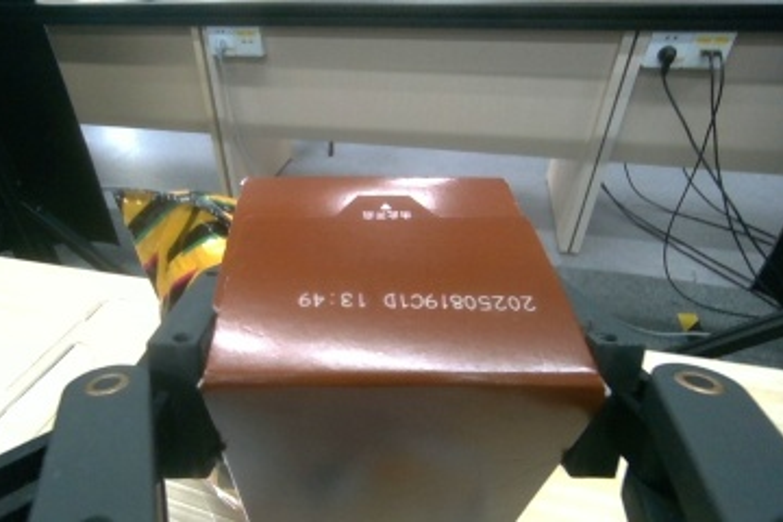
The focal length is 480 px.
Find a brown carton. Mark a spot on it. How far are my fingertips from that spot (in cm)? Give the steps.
Where the fingertips would meet: pixel (367, 289), depth ~ 11.2 cm
Brown carton: pixel (381, 286), depth ~ 7.5 cm
Ahead = object depth - fingertip depth = 7.5 - 11.2 = -3.7 cm
Right of the fingertips ~ -0.1 cm
Down from the fingertips ~ -0.3 cm
Straight-line distance = sqrt(ahead**2 + right**2 + down**2) = sqrt((-3.7)**2 + (-0.1)**2 + (-0.3)**2) = 3.7 cm
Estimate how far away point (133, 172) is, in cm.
206.2
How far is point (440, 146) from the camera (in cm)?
142.1
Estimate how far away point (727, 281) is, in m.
1.382
